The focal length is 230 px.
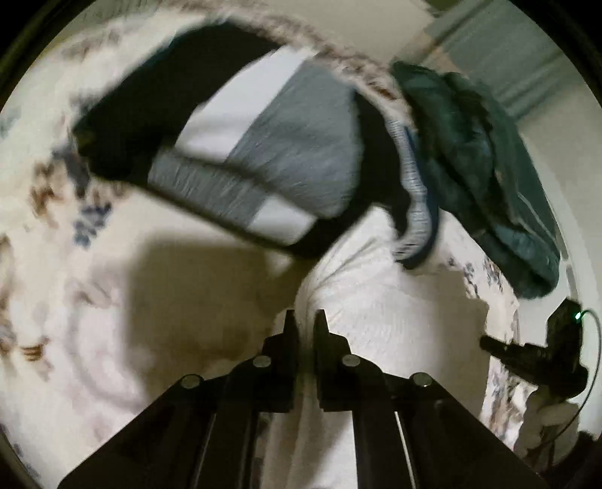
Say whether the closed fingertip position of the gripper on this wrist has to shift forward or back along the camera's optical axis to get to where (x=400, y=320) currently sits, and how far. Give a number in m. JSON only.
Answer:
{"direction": "forward", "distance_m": 0.057}

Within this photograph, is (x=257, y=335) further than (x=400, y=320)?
No

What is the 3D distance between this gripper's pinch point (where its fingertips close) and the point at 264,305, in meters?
0.04

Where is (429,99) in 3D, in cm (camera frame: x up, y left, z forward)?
(41.7, -34.2, 44.3)

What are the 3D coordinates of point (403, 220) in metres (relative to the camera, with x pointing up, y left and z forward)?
(0.025, -0.074, 0.156)

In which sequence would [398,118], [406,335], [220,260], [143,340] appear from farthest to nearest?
[398,118] > [406,335] > [220,260] > [143,340]

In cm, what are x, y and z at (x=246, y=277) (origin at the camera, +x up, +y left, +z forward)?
(-1.6, 3.8, 15.4)

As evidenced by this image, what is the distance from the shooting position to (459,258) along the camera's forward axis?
35.9cm

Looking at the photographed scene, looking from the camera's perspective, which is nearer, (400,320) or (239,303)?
(239,303)

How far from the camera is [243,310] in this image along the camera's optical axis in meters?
0.15

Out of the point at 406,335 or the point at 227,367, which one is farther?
the point at 406,335

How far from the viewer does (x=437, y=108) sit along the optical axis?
0.41 metres

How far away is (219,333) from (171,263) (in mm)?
53

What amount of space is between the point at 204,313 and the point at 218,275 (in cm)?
2.7

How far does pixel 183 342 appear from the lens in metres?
0.12

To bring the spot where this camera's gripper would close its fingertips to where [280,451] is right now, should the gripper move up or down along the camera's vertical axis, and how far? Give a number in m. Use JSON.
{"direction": "down", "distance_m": 0.087}

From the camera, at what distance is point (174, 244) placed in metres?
0.13

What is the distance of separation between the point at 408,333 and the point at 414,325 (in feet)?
0.04

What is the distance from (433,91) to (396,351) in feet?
2.24

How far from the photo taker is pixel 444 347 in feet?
0.64

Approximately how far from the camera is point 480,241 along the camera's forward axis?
0.44m

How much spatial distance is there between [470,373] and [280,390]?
260mm

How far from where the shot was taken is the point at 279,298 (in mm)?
163

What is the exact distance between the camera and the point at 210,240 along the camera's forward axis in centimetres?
14.8

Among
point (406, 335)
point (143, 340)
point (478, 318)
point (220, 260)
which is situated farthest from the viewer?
point (478, 318)

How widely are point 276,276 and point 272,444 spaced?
11.8 centimetres

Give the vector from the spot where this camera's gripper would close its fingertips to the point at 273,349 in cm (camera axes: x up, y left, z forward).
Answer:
(-0.2, 1.1, -4.6)
